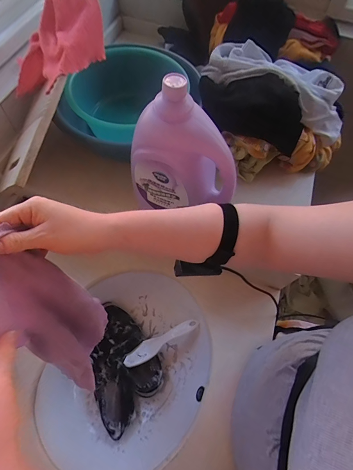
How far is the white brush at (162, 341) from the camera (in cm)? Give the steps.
Edges: (123, 364), (195, 320)
Real size across the view ≈ 20.9 cm
Apparent size = √((195 − 123)² + (364 − 320)²) = 84 px
Focal length ≈ 280 px
Distance from the camera = focal length × real size ÷ apparent size = 280 × 20.9 ÷ 84 = 69.7 cm
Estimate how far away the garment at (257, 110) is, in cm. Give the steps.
Edges: (199, 86), (303, 125)
Real size across the view ≈ 24.6 cm
Apparent size = √((303 − 199)² + (125 − 86)²) = 111 px
Distance from the camera = focal length × real size ÷ apparent size = 280 × 24.6 ÷ 111 = 62.1 cm
